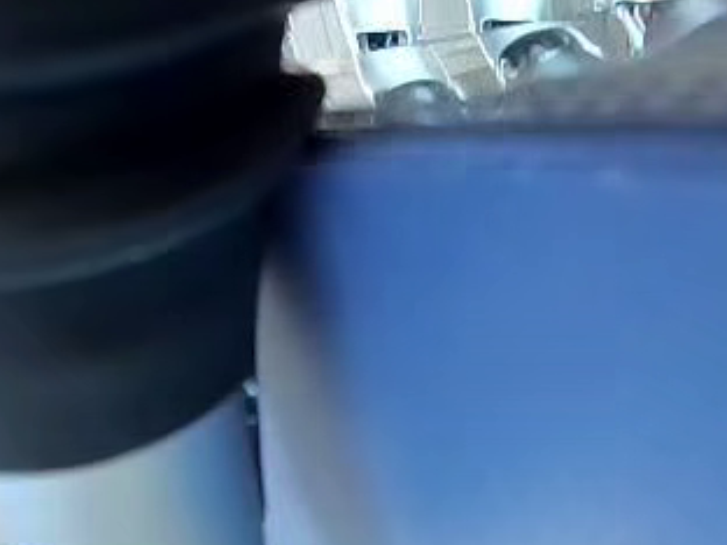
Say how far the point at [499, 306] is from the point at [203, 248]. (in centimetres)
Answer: 2.8
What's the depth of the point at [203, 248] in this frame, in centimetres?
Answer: 6.9
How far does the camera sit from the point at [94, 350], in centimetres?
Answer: 6.7
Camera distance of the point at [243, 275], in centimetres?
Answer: 7.2
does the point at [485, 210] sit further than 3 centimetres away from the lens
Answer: Yes.
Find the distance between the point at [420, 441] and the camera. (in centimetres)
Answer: 7.8
